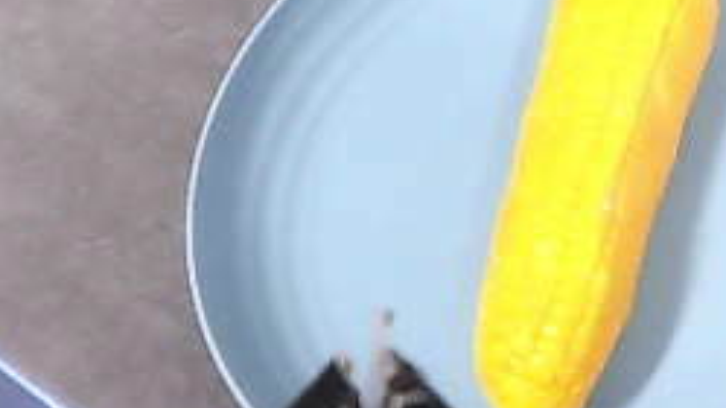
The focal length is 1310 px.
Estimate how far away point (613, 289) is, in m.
0.305
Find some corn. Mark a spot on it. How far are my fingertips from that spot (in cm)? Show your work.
Where the fingertips would meet: at (369, 389), depth: about 13.4 cm
Corn: at (628, 39), depth: about 32.3 cm
Forward = object depth - fingertip depth = 32.3 - 13.4 = 18.9 cm
Right of the fingertips: about 6.4 cm
Down from the fingertips: about -5.0 cm
Straight-line distance = sqrt(forward^2 + right^2 + down^2) = sqrt(18.9^2 + 6.4^2 + (-5.0)^2) = 20.6 cm
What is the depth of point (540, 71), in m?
0.334
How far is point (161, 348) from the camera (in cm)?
36.6
